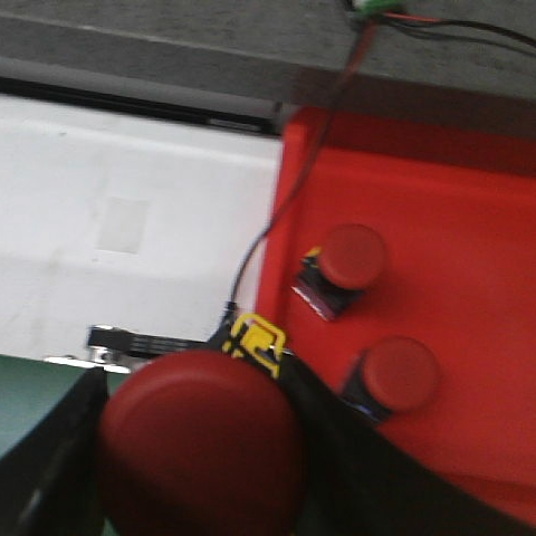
Checking the red tray against the red button seen at (352, 257), the farther from the camera turns out to be the red tray.
From the image, the width of the red button seen at (352, 257) is estimated at 0.03 m.
